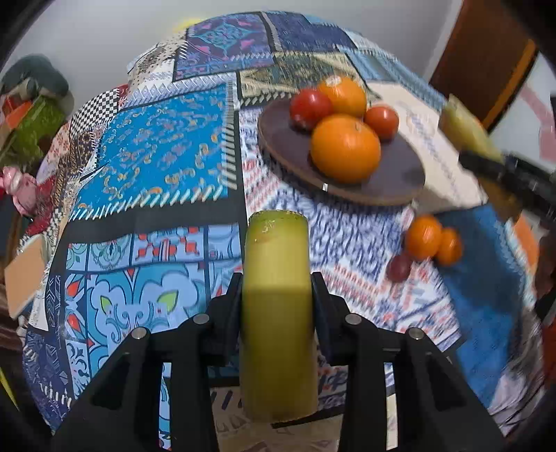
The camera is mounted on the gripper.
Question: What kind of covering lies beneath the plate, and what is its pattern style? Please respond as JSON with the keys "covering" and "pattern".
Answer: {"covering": "cloth", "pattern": "patchwork"}

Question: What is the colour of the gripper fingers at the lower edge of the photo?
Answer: The gripper fingers are black.

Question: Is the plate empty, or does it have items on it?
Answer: The plate has several round items on it.

Question: From the camera, how far is the spot at pixel column 138, row 296 (meters)? Leave out the unit.
Answer: 0.130

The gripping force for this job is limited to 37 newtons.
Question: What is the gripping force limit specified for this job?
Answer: The gripping force limit is 37 newtons.

Question: Say how much deeper the plate at column 400, row 174 sits than the spot at column 400, row 267. Use meters. Leave out the unit.
Answer: 0.058

